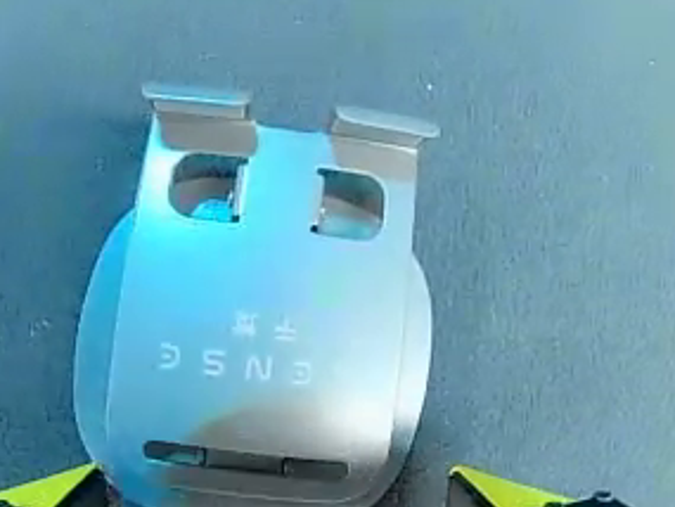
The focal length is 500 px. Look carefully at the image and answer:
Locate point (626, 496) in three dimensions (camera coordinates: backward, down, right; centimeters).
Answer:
(-12.5, 7.3, 9.4)

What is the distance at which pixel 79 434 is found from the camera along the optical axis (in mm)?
101

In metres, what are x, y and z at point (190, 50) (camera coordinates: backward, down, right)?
(-0.123, -0.055, -0.038)

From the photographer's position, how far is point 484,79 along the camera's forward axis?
138 millimetres

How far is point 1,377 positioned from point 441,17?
0.520ft

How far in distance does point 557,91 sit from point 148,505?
16.5 centimetres

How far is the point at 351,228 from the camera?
10.7 centimetres

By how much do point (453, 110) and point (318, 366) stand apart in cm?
8.1

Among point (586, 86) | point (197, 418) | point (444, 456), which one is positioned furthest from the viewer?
point (586, 86)

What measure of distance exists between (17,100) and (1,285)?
0.051 m

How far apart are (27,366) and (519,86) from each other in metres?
0.156

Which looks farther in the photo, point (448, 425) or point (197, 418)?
point (448, 425)

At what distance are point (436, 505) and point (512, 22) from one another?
14.6 centimetres

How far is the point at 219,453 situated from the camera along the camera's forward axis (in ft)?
0.303

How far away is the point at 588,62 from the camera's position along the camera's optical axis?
0.148 m

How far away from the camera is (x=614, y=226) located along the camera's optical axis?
13.8cm

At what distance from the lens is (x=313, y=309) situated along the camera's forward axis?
0.099m

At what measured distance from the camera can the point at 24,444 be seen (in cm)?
9.8

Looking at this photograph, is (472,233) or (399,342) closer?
(399,342)

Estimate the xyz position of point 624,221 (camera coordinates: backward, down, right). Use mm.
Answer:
(-139, -12, 91)

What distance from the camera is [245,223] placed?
0.099m

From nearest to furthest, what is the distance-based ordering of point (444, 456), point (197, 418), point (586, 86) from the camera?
point (197, 418) < point (444, 456) < point (586, 86)

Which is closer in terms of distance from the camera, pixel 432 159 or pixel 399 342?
pixel 399 342
